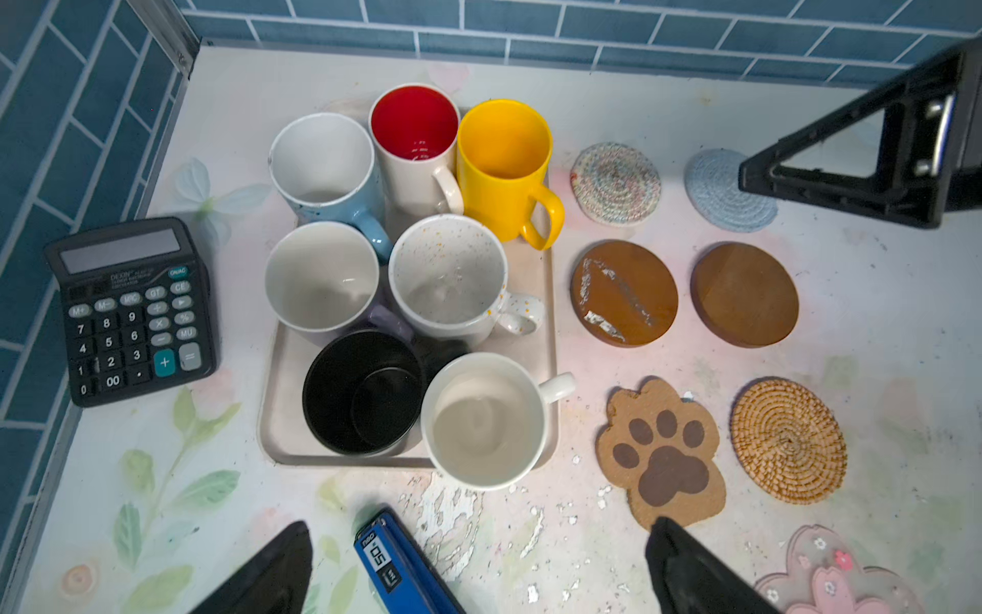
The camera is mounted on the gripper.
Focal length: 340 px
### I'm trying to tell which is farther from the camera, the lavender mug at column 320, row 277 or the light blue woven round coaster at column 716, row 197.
Farther: the light blue woven round coaster

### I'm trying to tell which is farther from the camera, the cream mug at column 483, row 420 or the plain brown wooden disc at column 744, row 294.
Farther: the plain brown wooden disc

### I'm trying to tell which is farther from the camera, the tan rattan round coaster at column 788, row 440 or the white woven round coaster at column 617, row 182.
Farther: the white woven round coaster

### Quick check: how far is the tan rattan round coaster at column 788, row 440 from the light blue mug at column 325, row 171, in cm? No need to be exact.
Estimated: 51 centimeters.

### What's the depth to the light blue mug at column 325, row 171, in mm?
The depth is 325 millimeters.

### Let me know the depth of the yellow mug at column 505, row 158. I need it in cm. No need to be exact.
Looks like 34 centimeters.

